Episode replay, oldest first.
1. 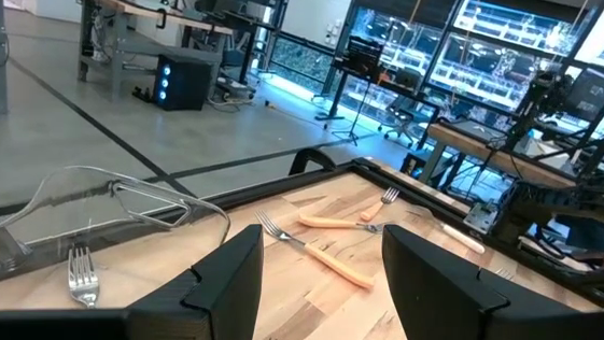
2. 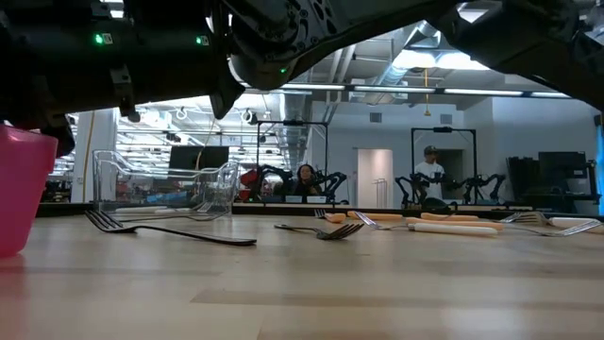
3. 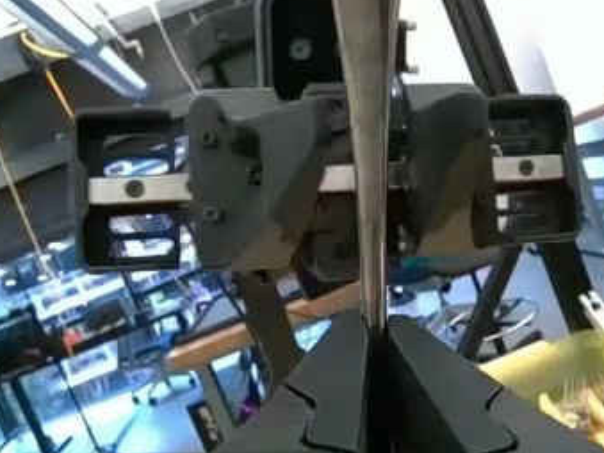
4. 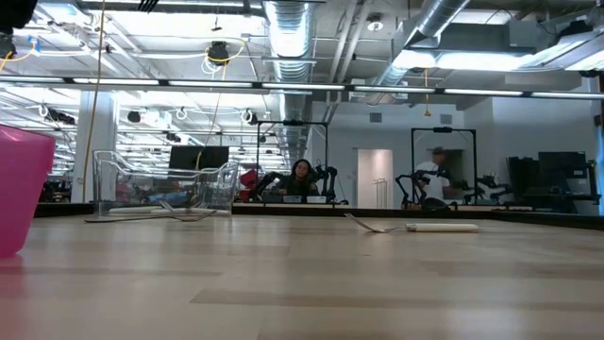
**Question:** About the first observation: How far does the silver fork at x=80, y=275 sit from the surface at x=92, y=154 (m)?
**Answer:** 1.99

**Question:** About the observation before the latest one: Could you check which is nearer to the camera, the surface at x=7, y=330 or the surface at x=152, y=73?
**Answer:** surface at x=7, y=330

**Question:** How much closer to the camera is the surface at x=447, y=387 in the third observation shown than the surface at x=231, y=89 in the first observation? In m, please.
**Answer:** 3.55

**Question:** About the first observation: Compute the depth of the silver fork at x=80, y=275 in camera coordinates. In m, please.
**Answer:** 0.33

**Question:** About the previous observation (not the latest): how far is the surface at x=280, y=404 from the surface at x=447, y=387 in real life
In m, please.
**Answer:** 0.02

